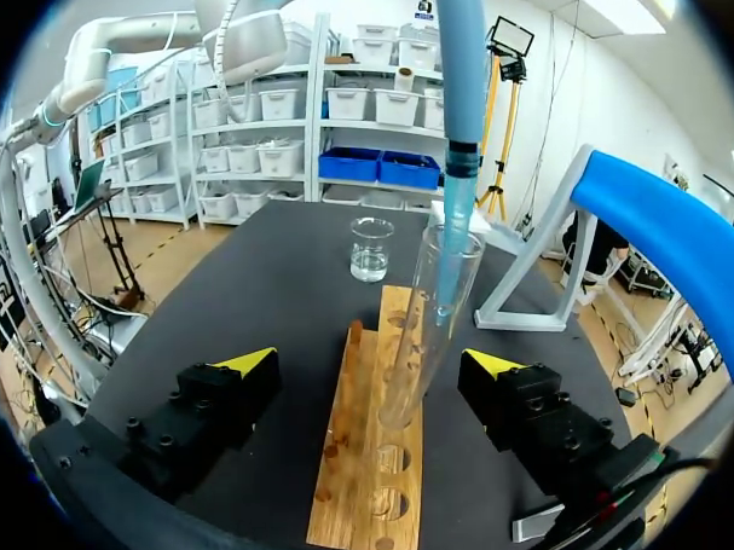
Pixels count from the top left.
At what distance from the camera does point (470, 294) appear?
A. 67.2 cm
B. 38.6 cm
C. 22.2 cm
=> B
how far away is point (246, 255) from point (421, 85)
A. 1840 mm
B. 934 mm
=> A
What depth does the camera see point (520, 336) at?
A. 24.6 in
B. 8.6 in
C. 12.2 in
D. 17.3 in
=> C
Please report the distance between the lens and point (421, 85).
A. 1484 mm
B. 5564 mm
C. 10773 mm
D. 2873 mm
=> A
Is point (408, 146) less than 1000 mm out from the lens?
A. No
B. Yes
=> A
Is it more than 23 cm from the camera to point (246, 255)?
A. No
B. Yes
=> B
